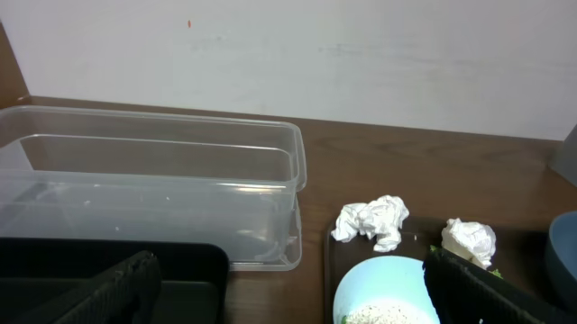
Question: Which way, and how far, should the hand shift sideways to be centered on the bowl near column 555, row 270? Roughly is fine. Say it as you would aloud.
Answer: right ten inches

Question: Compute the up-down displacement of the bowl near column 555, row 270 from the gripper's pointing axis in the tool frame. Roughly is fine. Say it as you would aloud.
Answer: down five inches

Question: How much approach distance remains between the fingertips and the bowl near column 555, row 270? Roughly is fine. Say it as you would aloud.
Answer: five inches

